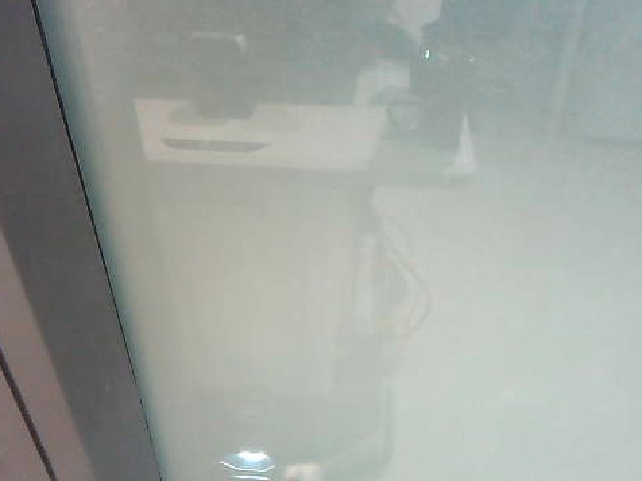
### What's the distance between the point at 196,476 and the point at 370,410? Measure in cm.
In the real scene, the point at 196,476 and the point at 370,410 are separated by 15.6 cm, point to point.

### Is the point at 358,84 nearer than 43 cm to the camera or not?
Yes.

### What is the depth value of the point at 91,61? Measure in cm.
The distance between the lens and the point at 91,61 is 28.1 cm.

